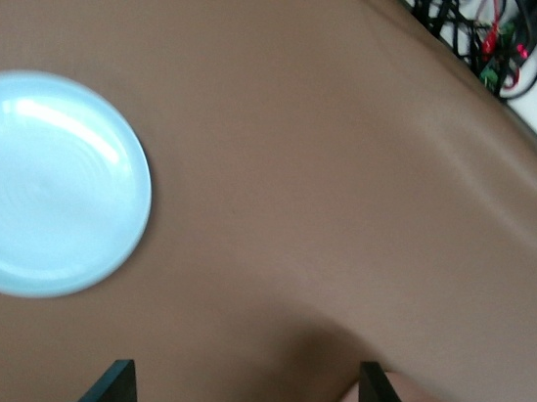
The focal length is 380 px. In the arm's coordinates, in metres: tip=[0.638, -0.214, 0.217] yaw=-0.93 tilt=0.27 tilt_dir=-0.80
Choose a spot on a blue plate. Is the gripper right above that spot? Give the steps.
Blue plate: at (43, 181)
Going straight down, the gripper lands at: (203, 291)
Gap right in the picture: about -0.137 m
Gap up in the picture: about 0.109 m
Picture right, in the arm's axes = (cos(yaw), sin(yaw)) = (cos(-0.93), sin(-0.93)) = (0.598, -0.802)
Picture up, in the arm's axes = (-sin(yaw), cos(yaw)) = (0.802, 0.598)
Move = gap right * picture right + gap up * picture up = -0.137 * (0.598, -0.802) + 0.109 * (0.802, 0.598) = (0.005, 0.175) m
New position = tip + move = (0.638, -0.214) + (0.005, 0.175) = (0.643, -0.039) m
Length of the move = sqrt(0.005^2 + 0.175^2) = 0.175 m
Lined up (within 0.02 m)? 0.175 >= 0.02, so no
